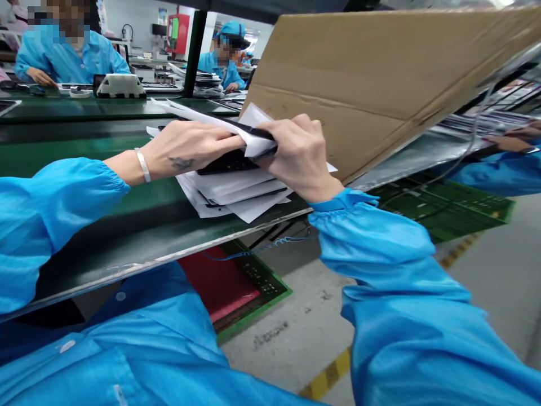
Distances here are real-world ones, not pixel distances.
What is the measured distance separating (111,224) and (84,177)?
0.151 metres

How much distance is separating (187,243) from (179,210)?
81mm

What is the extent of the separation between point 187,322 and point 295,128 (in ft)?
1.420

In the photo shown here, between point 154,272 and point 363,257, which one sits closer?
point 363,257

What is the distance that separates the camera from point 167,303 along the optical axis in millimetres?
313

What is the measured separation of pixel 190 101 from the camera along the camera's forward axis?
37.23 inches

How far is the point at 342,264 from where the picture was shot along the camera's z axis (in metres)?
0.349

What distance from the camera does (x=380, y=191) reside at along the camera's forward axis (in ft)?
5.065

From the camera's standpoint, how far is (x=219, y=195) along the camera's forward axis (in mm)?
264

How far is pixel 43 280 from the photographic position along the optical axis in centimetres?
11.4

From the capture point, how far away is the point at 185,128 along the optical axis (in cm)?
16.2

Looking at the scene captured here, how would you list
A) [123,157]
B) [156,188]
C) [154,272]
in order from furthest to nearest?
[154,272]
[156,188]
[123,157]

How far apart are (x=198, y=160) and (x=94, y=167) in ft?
0.342

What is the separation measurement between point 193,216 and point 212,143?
0.184 metres

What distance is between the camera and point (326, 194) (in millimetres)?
299

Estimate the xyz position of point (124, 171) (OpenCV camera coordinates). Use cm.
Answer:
(-14.6, -4.5, 14.9)

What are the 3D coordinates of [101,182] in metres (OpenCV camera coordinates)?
(-0.147, -0.025, 0.119)

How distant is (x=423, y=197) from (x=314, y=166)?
1497mm

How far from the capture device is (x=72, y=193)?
0.095 m

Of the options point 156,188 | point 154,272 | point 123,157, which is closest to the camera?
point 123,157

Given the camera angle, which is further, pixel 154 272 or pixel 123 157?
pixel 154 272

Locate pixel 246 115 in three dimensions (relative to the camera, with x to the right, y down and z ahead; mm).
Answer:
(-48, -266, 433)
